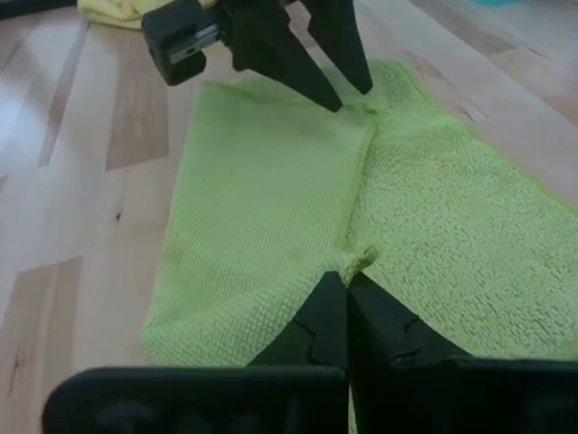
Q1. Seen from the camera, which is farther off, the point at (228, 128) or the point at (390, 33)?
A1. The point at (390, 33).

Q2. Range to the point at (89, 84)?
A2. About 36.7 cm.

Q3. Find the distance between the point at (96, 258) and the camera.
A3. About 22.1 cm.

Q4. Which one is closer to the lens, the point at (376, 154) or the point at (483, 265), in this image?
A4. The point at (483, 265).

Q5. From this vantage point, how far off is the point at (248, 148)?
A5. About 26.6 cm.

